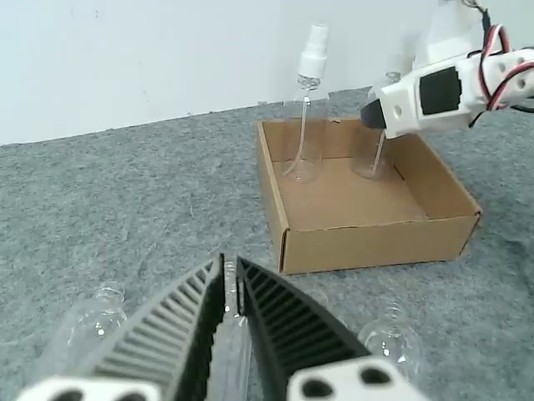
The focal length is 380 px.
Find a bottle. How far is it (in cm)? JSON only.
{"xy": [306, 109], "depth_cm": 42.3}
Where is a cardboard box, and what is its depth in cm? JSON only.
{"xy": [429, 200], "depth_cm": 41.0}
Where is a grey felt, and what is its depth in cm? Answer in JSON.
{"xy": [132, 205], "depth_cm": 42.6}
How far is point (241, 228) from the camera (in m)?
0.401
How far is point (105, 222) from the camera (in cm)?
40.5
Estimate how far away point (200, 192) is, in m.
0.444
